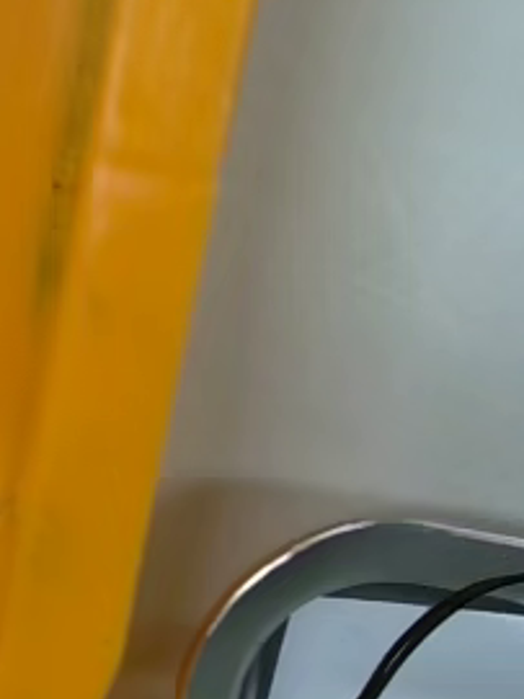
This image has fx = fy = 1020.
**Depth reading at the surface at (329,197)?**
0.20m

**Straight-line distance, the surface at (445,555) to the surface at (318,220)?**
0.07m

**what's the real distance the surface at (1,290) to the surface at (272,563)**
0.07m

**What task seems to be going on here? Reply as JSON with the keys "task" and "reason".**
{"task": "unclear", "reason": "The view is a close-up of a few surfaces, and no action can be made out."}

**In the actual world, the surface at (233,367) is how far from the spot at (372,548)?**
0.05m

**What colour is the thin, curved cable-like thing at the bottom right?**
The thin, curved cable-like thing is black.

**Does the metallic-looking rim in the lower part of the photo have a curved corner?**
Yes, it does.

